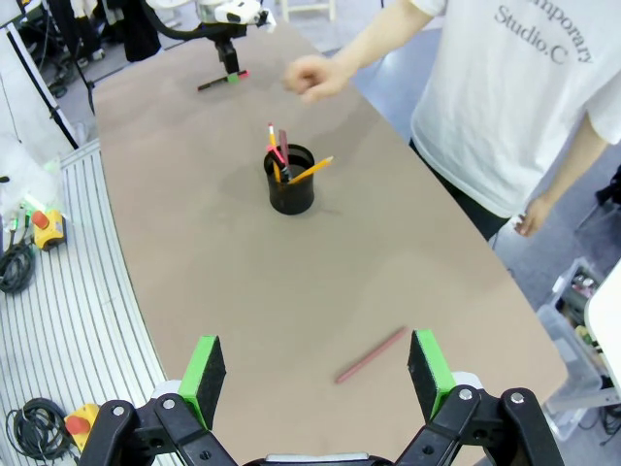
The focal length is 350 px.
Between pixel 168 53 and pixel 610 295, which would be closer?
pixel 610 295

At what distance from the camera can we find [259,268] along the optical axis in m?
0.585

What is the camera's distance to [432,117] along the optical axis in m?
0.734

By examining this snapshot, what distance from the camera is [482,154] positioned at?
0.658 m

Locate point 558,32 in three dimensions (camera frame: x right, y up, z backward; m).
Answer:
(0.382, 0.324, -0.373)

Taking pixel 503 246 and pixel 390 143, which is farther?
pixel 503 246

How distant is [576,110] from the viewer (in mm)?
456

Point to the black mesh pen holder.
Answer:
(292, 179)

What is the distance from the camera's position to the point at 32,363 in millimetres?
616

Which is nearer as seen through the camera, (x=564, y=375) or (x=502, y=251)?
(x=564, y=375)

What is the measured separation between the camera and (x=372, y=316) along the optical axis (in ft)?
1.804

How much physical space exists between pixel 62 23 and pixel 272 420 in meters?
3.032

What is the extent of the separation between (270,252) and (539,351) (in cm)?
51.2

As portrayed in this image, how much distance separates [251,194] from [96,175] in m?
0.527

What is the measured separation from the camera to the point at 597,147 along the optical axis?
0.506m

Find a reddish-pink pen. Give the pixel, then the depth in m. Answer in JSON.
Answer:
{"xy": [371, 356], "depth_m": 0.516}

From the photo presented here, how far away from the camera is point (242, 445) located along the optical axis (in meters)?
0.462

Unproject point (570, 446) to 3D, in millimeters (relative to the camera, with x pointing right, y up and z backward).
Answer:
(1291, -1011, -1189)

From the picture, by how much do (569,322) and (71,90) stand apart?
11.844ft
